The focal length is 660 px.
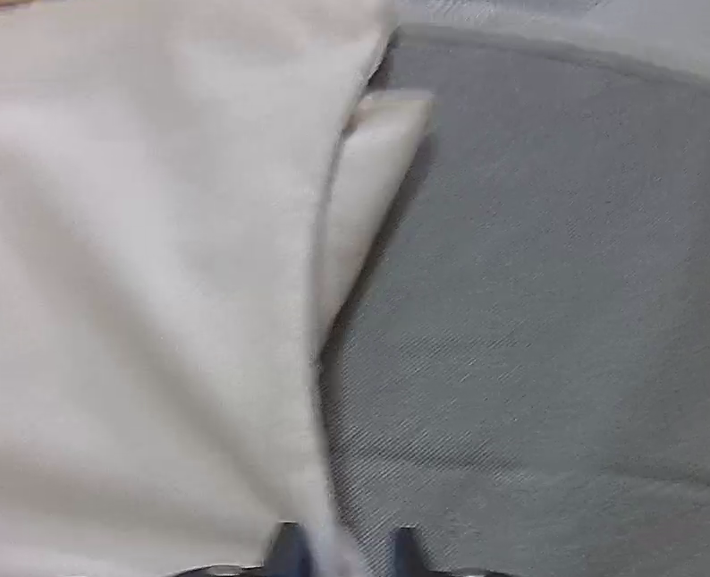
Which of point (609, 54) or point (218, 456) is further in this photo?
point (609, 54)

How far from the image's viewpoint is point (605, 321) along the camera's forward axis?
0.234 m

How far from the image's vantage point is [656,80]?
29.6cm

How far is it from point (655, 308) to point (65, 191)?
0.215 m

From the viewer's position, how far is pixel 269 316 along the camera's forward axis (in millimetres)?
188

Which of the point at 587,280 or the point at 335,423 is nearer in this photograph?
the point at 335,423

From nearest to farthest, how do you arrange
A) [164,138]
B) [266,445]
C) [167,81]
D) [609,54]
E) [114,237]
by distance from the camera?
1. [266,445]
2. [114,237]
3. [164,138]
4. [167,81]
5. [609,54]

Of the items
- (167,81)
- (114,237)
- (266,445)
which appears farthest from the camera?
(167,81)

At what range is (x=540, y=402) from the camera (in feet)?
0.716

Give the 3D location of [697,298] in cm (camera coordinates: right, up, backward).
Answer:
(13.4, 0.0, -23.9)

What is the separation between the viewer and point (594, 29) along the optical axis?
1.022ft

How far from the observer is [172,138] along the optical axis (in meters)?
0.226

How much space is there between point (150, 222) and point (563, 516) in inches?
6.33

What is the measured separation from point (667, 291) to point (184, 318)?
0.581ft

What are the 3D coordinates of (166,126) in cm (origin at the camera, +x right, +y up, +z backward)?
(-6.7, 6.0, -23.2)

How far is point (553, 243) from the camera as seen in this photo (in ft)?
0.816

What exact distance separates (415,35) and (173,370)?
0.204 m

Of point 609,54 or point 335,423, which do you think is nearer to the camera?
point 335,423

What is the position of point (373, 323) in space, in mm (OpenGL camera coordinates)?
(6, -12, -231)

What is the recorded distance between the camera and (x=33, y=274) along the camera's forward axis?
0.196 m

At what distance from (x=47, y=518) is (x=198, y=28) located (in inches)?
8.19

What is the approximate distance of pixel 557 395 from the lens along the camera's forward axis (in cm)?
22.0

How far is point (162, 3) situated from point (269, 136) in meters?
0.119
